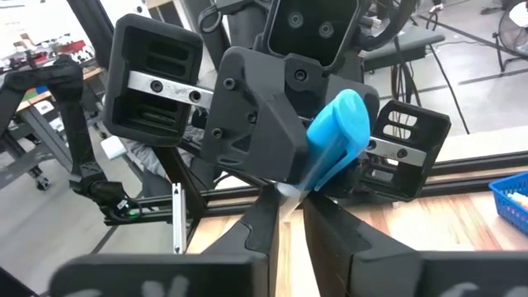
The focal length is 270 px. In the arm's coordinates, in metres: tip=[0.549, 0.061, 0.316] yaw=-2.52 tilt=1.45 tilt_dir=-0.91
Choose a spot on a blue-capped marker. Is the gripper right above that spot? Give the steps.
Blue-capped marker: at (338, 134)
Going straight down, the gripper lands at: (290, 195)
Offset right in the image ≈ 0.019 m
Offset up in the image ≈ -0.018 m (as if seen from straight overhead; perspective puts the point's pixel above the landing spot)
Image right, in the arm's axes = (cos(yaw), sin(yaw)) = (cos(-2.52), sin(-2.52)) = (-0.813, -0.582)
Image up, in the arm's axes = (-sin(yaw), cos(yaw)) = (0.582, -0.813)
Move = offset right * image right + offset up * image up = 0.019 * (-0.813, -0.582) + (-0.018) * (0.582, -0.813) = (-0.026, 0.004) m
Goal = tip + move = (0.549, 0.061) + (-0.026, 0.004) = (0.523, 0.065) m
Length of the move = sqrt((-0.026)^2 + 0.004^2) = 0.026 m
Lined up (within 0.02 m)? 0.026 >= 0.02, so no
